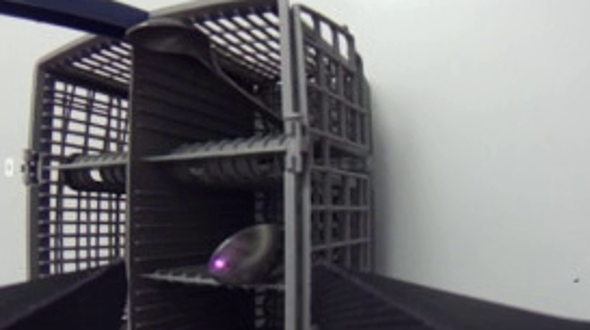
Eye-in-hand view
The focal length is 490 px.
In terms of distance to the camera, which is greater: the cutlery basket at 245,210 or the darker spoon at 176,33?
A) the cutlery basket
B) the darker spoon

A)

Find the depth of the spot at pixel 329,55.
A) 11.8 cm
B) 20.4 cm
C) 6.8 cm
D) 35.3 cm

B)

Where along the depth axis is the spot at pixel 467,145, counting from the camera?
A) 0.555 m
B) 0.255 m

B)

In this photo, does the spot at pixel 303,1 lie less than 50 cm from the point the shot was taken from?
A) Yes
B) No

A)

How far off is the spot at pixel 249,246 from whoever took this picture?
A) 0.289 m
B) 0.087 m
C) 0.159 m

C)

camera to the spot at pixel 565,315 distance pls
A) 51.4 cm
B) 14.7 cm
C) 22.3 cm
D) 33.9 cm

C)

